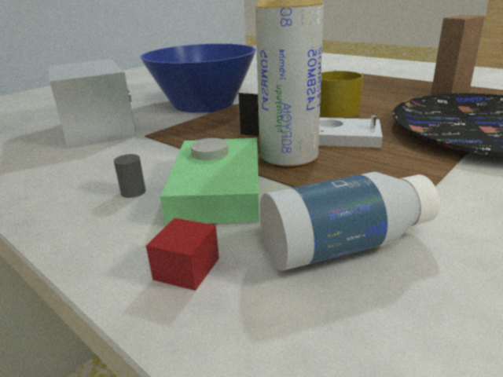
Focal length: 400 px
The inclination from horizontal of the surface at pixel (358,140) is 90 degrees.
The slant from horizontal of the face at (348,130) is 0 degrees.
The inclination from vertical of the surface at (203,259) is 0 degrees.
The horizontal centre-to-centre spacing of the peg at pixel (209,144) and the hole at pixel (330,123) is 15.0 centimeters.
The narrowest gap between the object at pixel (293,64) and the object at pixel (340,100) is 10.1 centimeters.
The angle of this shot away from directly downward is 62 degrees.
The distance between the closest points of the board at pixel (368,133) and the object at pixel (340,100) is 3.5 centimeters.
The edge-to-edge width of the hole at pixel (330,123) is 2.6 centimeters.
